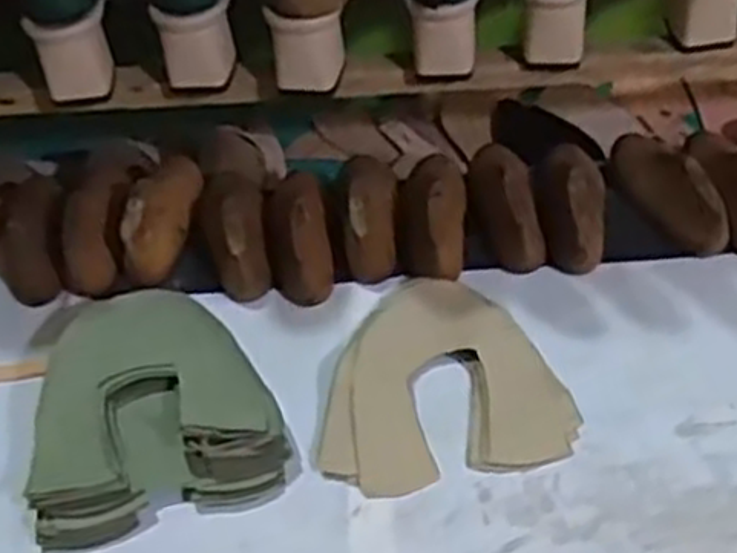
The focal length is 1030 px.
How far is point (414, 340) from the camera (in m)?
0.73
